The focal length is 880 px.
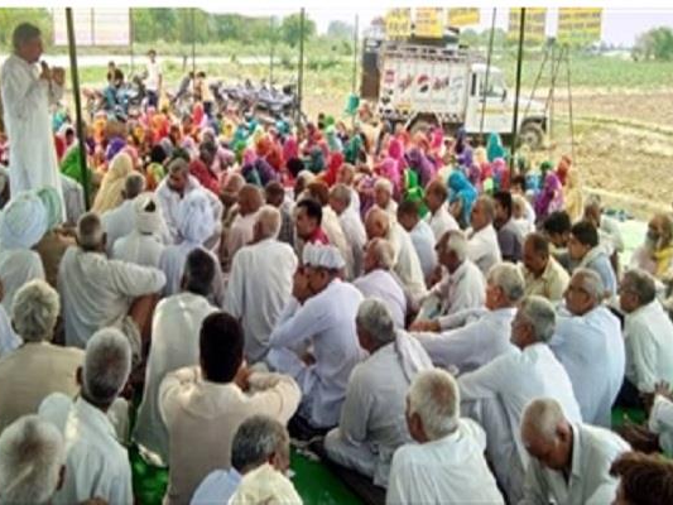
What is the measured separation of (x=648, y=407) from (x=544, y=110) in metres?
12.7

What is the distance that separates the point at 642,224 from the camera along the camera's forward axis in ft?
31.2

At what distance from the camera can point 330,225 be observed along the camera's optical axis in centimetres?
544

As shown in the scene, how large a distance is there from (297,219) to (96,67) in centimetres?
2125

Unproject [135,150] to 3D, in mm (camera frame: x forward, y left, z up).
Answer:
(7925, 1815, 919)

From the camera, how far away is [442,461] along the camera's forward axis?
2.47 m

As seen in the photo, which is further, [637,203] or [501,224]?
[637,203]

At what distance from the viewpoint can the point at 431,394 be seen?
2.51 metres

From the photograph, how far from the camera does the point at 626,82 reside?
2723 cm

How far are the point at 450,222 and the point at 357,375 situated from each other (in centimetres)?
280

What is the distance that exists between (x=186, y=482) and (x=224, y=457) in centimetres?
17

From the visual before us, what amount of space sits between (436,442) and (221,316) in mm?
795

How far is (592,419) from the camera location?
12.4 feet

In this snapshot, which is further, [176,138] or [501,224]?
[176,138]

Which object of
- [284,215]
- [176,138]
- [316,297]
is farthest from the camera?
[176,138]

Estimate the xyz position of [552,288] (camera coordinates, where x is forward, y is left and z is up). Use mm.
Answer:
(4378, -1071, -179)

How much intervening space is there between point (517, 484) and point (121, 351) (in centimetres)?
160

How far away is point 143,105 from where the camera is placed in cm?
1579

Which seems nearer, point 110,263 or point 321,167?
point 110,263

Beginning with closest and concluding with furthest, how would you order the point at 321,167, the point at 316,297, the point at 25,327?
the point at 25,327
the point at 316,297
the point at 321,167

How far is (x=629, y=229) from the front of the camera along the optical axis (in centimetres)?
915

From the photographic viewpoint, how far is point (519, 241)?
5.73 meters

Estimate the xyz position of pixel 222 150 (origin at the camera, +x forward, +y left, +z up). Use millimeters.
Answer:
(8478, 1097, 981)
